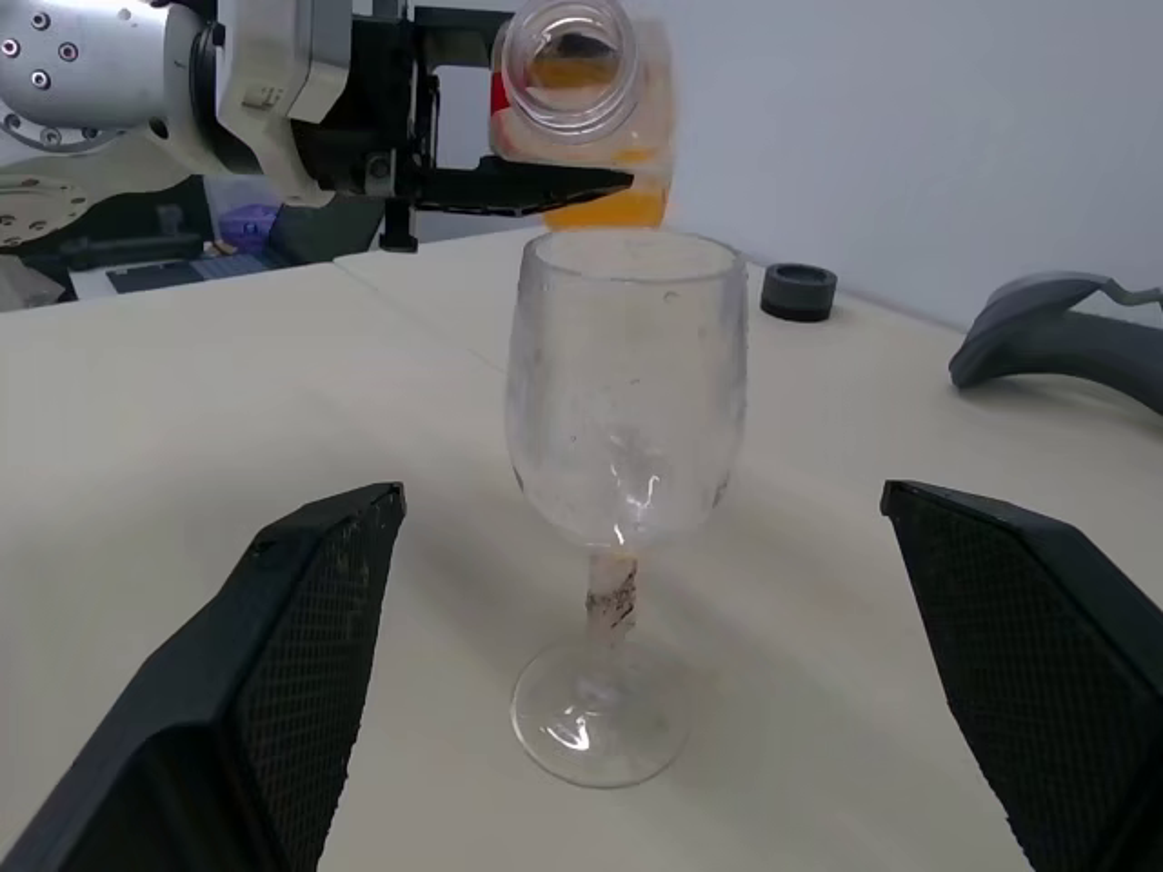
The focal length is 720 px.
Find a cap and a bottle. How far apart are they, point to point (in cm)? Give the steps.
Cap: pixel (796, 289), depth: about 63.0 cm
Bottle: pixel (575, 118), depth: about 22.9 cm
Offset across the image: about 20.0 cm
Depth offset = 63.0 - 22.9 = 40.1 cm
Distance = sqrt(offset across the image^2 + depth offset^2) = sqrt(20.0^2 + 40.1^2) = 44.8 cm
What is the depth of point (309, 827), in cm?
6.9
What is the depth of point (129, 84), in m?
0.235
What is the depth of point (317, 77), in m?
0.209
